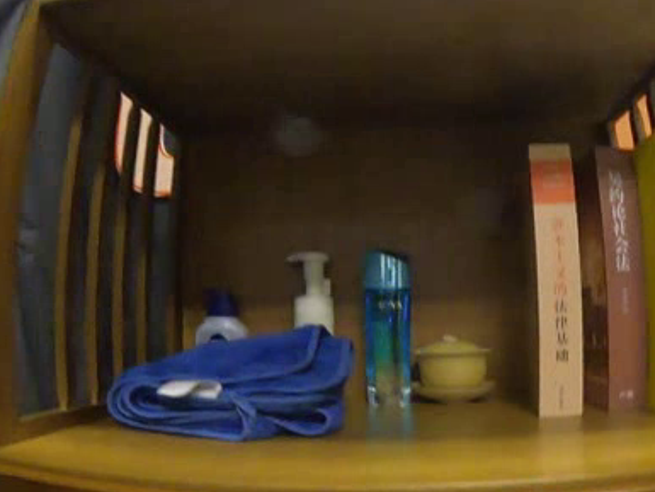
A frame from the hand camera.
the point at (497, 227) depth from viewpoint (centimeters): 66.9
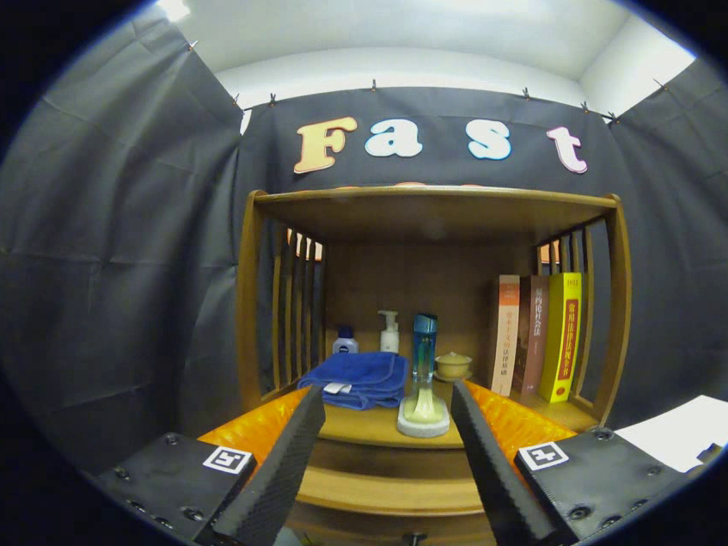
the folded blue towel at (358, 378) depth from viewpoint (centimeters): 49.0
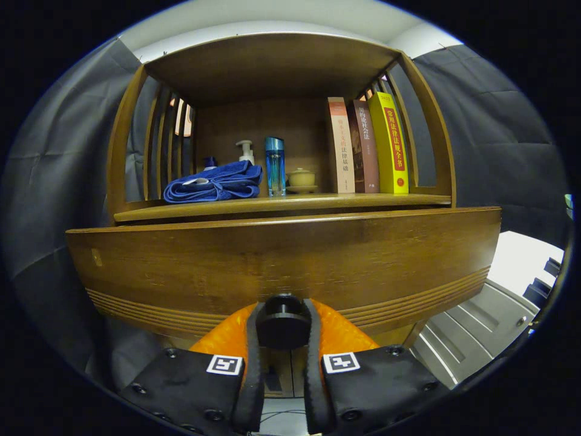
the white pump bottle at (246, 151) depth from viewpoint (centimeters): 55.6
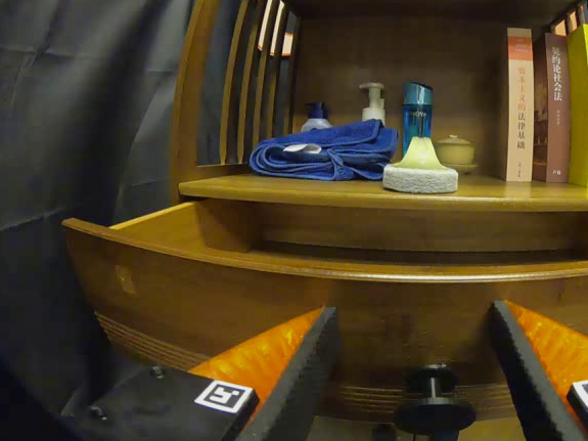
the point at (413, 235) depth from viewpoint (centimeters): 49.2
